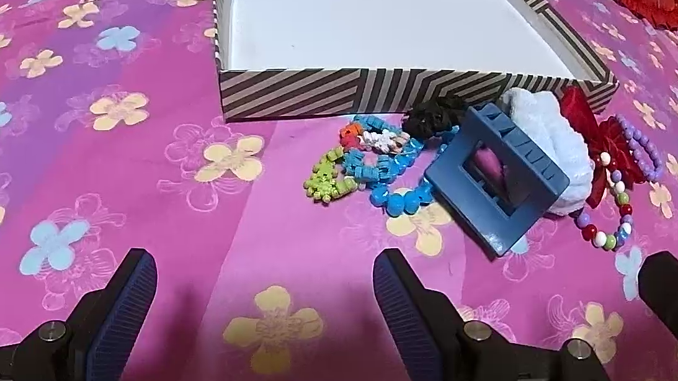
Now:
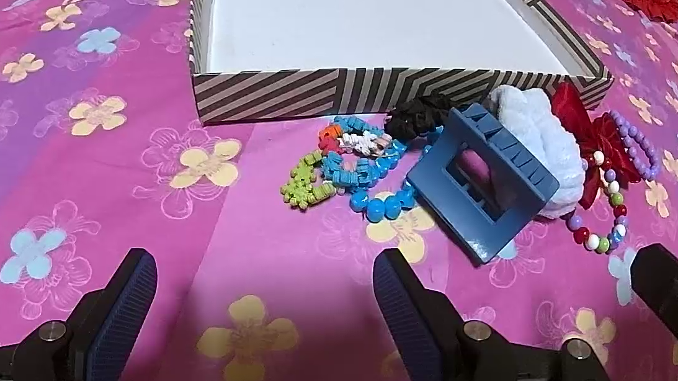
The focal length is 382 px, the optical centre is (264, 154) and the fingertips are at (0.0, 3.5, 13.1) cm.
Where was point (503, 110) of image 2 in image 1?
[514, 111]
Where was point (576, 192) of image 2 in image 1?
[584, 190]
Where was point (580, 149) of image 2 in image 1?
[588, 149]
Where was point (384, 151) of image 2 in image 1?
[402, 148]
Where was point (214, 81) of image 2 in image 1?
[239, 78]
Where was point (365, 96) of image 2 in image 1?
[384, 96]
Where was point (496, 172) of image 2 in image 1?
[509, 169]
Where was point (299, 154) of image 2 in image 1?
[322, 151]
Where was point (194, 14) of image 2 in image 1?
[217, 14]
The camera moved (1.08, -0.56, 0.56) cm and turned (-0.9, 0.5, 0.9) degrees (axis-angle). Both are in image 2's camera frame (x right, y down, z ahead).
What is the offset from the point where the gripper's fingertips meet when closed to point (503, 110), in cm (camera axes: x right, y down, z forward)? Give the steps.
Match in image 1: (514, 111)
Lens distortion: too large to triangulate
Depth by eye ≈ 18.6 cm
Right of the camera ≈ 13.6 cm
Down from the camera ≈ -2.5 cm
Offset = (right, down, depth) − fingertips = (13.6, -2.5, 18.6) − (0.0, 3.5, 13.1) = (13.6, -6.0, 5.5) cm
Would closing now pinch that exact spot? no
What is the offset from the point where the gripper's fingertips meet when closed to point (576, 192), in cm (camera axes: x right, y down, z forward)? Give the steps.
Match in image 1: (584, 190)
Lens distortion: too large to triangulate
Depth by eye ≈ 15.1 cm
Right of the camera ≈ 16.5 cm
Down from the camera ≈ 2.0 cm
Offset = (right, down, depth) − fingertips = (16.5, 2.0, 15.1) − (0.0, 3.5, 13.1) = (16.5, -1.5, 2.0) cm
Would closing now pinch that exact spot? no
